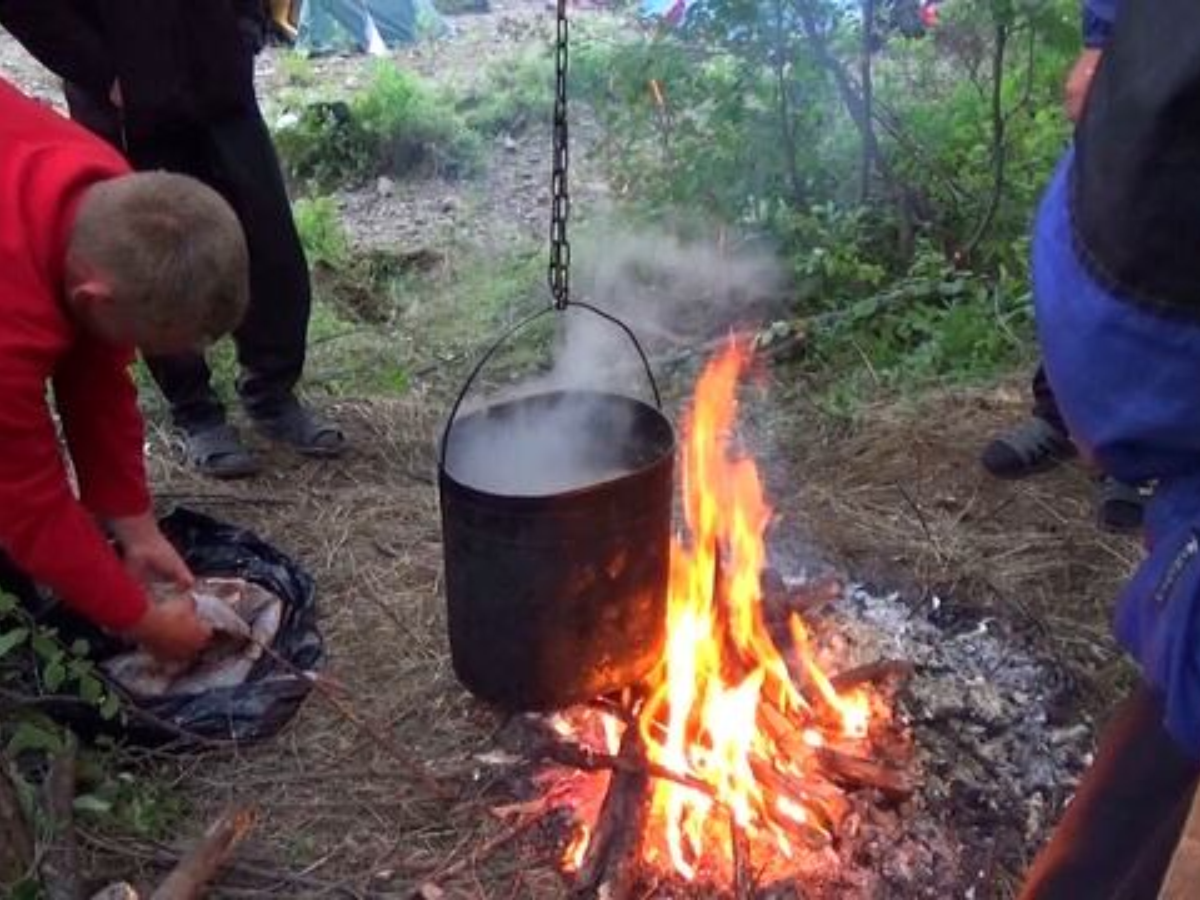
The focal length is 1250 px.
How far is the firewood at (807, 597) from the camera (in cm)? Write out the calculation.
Opposite edges: (762, 591), (842, 591)
True size ≈ 21.0 cm
Size in the image = 842 - 762 = 80 px
Depth = focal length · true size / size in the image = 1250 · 21.0 / 80 = 328.1 cm
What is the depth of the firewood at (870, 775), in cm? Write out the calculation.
Opposite edges: (818, 756), (912, 791)
True size ≈ 22.1 cm
Size in the image = √((912 - 818)² + (791 - 756)²) = 100 px
Depth = focal length · true size / size in the image = 1250 · 22.1 / 100 = 276.2 cm
